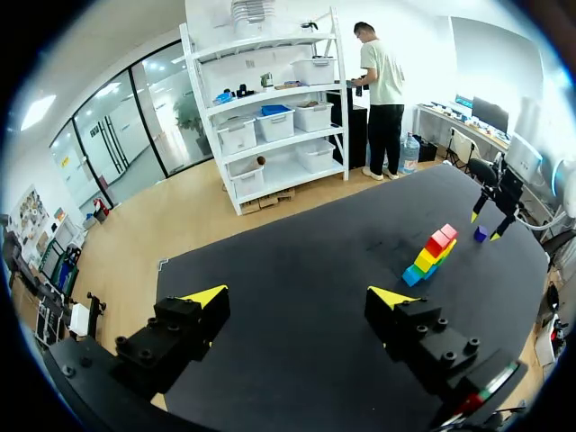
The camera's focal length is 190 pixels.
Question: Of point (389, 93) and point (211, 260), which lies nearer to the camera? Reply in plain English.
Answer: Point (211, 260) is in front.

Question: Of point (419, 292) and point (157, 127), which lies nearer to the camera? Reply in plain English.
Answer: Point (419, 292) is in front.

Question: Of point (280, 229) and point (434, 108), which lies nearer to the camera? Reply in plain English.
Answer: Point (280, 229) is in front.

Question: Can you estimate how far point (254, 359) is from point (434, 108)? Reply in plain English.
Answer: Looks like 311.2 cm.

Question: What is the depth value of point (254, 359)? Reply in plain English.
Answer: Its depth is about 25.1 cm.

